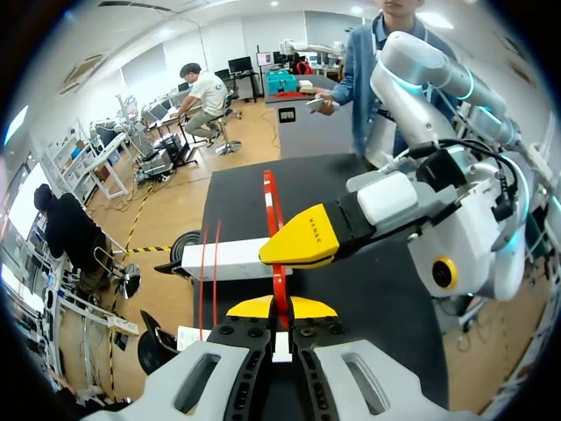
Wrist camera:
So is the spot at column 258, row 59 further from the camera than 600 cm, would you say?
No.
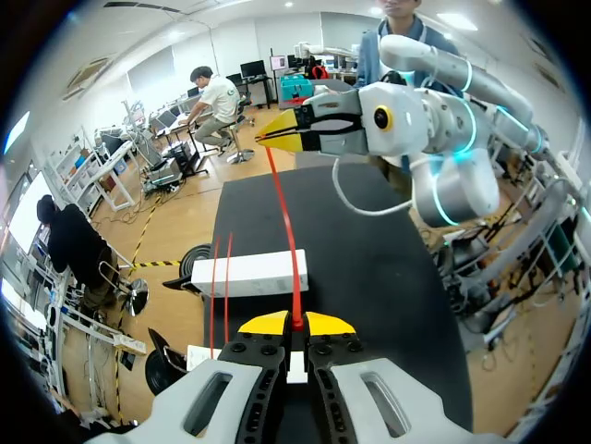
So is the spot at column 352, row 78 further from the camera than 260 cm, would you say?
Yes.
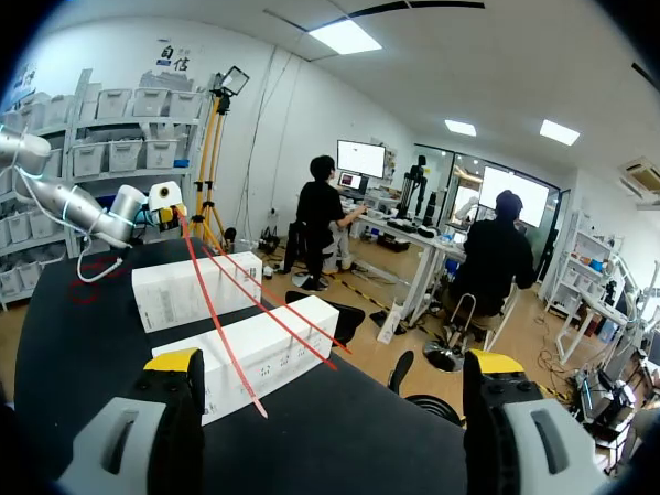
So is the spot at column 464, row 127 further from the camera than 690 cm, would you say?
No.
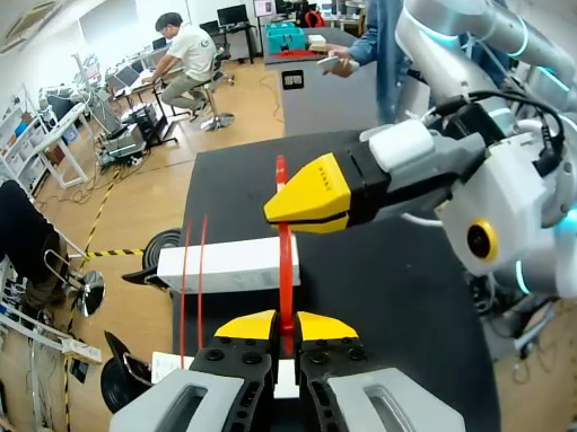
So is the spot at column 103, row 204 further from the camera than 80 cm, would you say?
Yes.
